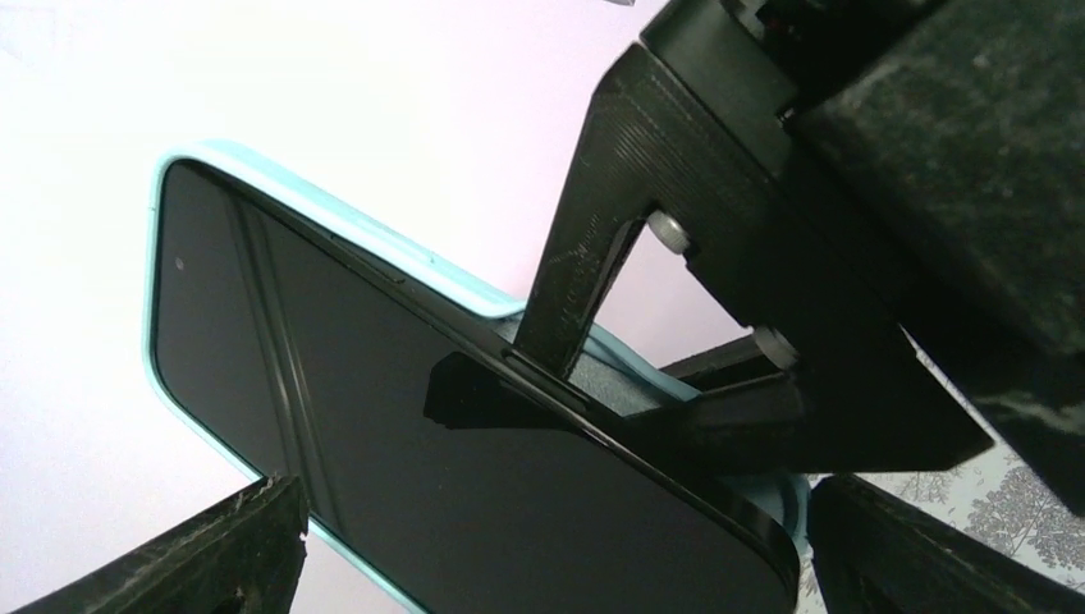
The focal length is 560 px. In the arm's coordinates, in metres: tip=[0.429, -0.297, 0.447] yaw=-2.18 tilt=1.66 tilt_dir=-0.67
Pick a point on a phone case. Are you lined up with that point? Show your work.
Phone case: at (224, 154)
Going straight down, the gripper lands at: (559, 510)
Gap right in the picture: about -0.016 m
Gap up in the picture: about 0.032 m
Picture right, in the arm's axes = (cos(yaw), sin(yaw)) = (cos(-2.18), sin(-2.18)) = (-0.572, -0.820)
Picture up, in the arm's axes = (-sin(yaw), cos(yaw)) = (0.820, -0.572)
Move = gap right * picture right + gap up * picture up = -0.016 * (-0.572, -0.820) + 0.032 * (0.820, -0.572) = (0.035, -0.005) m
Target = tip + move = (0.429, -0.297) + (0.035, -0.005) = (0.464, -0.302) m
Length of the move = sqrt(0.035^2 + (-0.005)^2) = 0.035 m
Lined up (within 0.02 m)? 0.035 >= 0.02, so no
